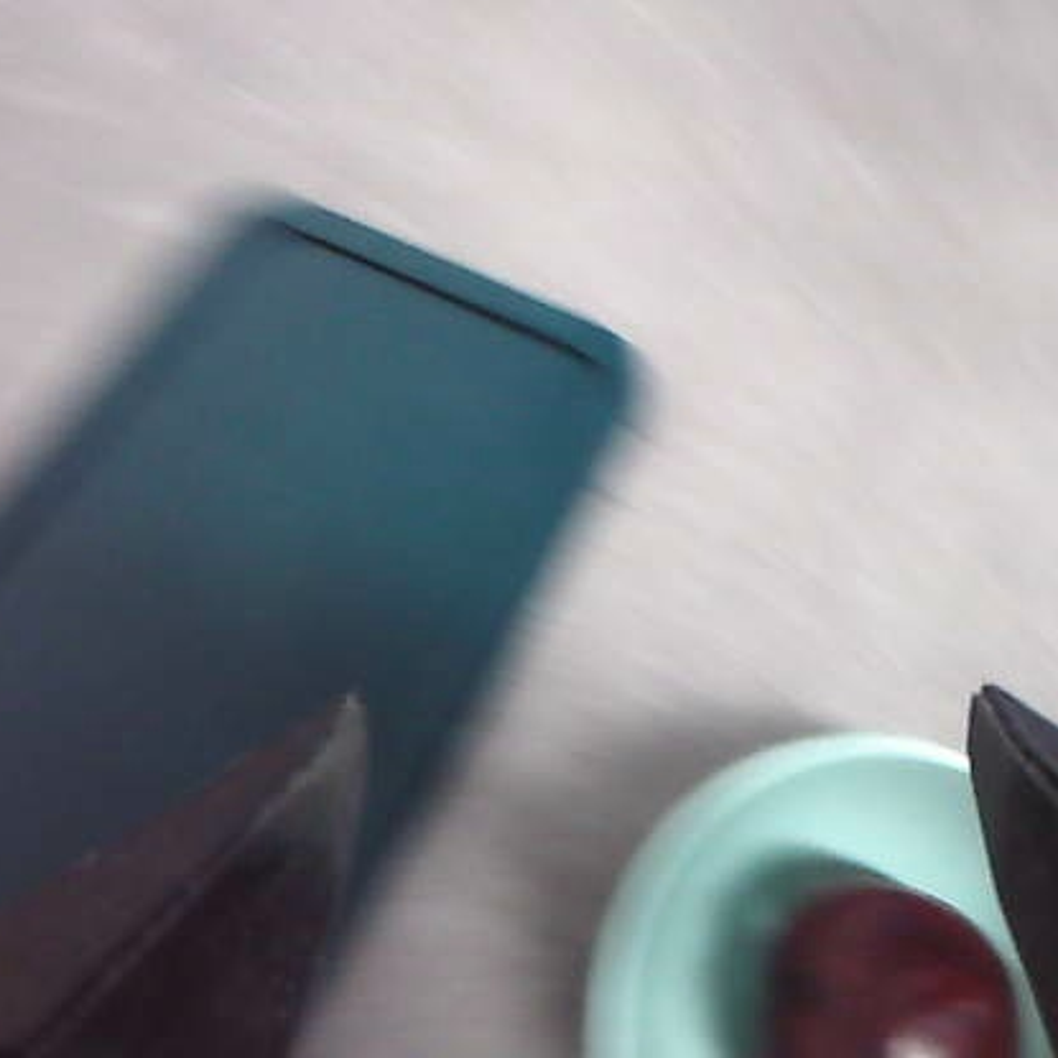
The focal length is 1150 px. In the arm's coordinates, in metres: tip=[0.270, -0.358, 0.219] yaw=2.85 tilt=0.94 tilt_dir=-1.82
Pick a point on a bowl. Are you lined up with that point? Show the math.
Bowl: at (679, 908)
Where the gripper would land if it went straight down: (721, 993)
Error right in the picture ≈ -0.009 m
Error up in the picture ≈ 0.016 m
Picture right, in the arm's axes = (cos(yaw), sin(yaw)) = (cos(2.85), sin(2.85)) = (-0.958, 0.287)
Picture up, in the arm's axes = (-sin(yaw), cos(yaw)) = (-0.287, -0.958)
Move = error right × picture right + error up × picture up = -0.009 × (-0.958, 0.287) + 0.016 × (-0.287, -0.958) = (0.004, -0.018) m
Target = tip + move = (0.270, -0.358) + (0.004, -0.018) = (0.274, -0.376) m
Distance to move = √(0.004² + (-0.018)²) = 0.018 m
Lined up (within 0.02 m)? 0.018 < 0.02, so yes
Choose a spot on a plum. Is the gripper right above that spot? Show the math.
Plum: at (888, 977)
Where the gripper would land if it went straight down: (721, 993)
Error right in the picture ≈ 0.036 m
Error up in the picture ≈ -0.002 m
Picture right, in the arm's axes = (cos(yaw), sin(yaw)) = (cos(2.85), sin(2.85)) = (-0.958, 0.287)
Picture up, in the arm's axes = (-sin(yaw), cos(yaw)) = (-0.287, -0.958)
Move = error right × picture right + error up × picture up = 0.036 × (-0.958, 0.287) + (-0.002) × (-0.287, -0.958) = (-0.034, 0.012) m
Target = tip + move = (0.270, -0.358) + (-0.034, 0.012) = (0.236, -0.346) m
Distance to move = √((-0.034)² + 0.012²) = 0.036 m
Lined up (within 0.02 m)? 0.036 ≥ 0.02, so no
